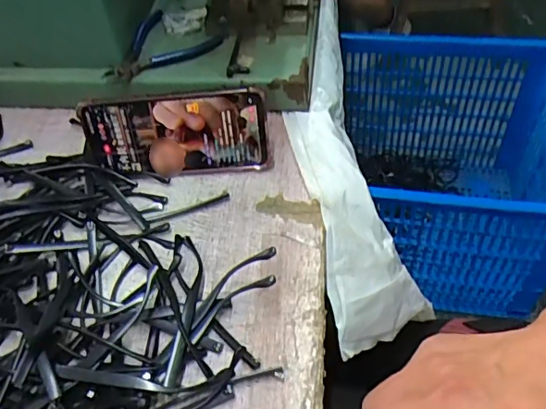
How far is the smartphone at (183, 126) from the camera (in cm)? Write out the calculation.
Edges: (86, 144), (266, 126)
Actual size across the view ≈ 16.3 cm
Size in the image = √((266 - 86)² + (144 - 126)²) = 181 px
Focal length ≈ 520 px
Depth = focal length × actual size / size in the image = 520 × 16.3 / 181 = 46.8 cm
